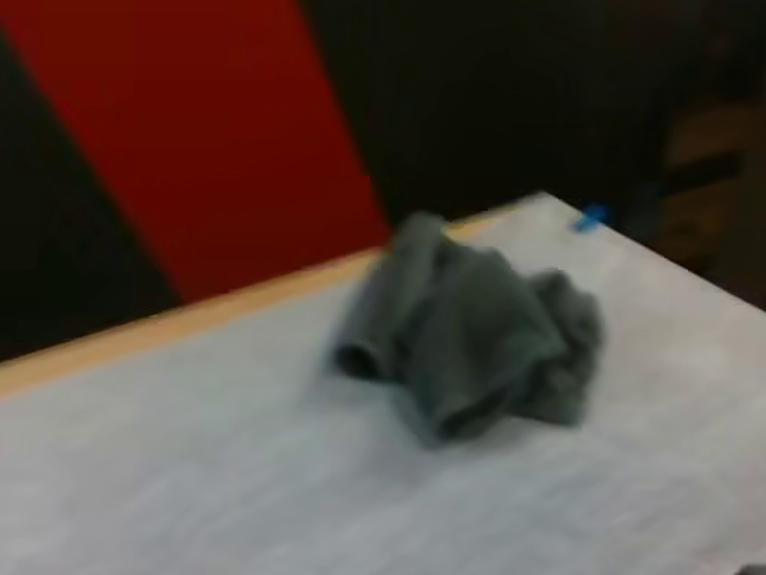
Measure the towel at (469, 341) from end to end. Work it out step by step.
Actual size ≈ 19.8 cm
Endpoints: (361, 293), (587, 394)
Size in pixels = √((587 - 361)² + (394 - 293)²) = 248 px
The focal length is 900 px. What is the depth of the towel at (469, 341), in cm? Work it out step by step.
Distance from the camera = focal length · actual size / size in pixels = 900 · 19.8 / 248 = 71.9 cm
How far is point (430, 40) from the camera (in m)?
1.008
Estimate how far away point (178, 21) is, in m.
0.815
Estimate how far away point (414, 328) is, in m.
0.676
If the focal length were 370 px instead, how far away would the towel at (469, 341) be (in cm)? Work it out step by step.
Distance from the camera = focal length · actual size / size in pixels = 370 · 19.8 / 248 = 29.5 cm
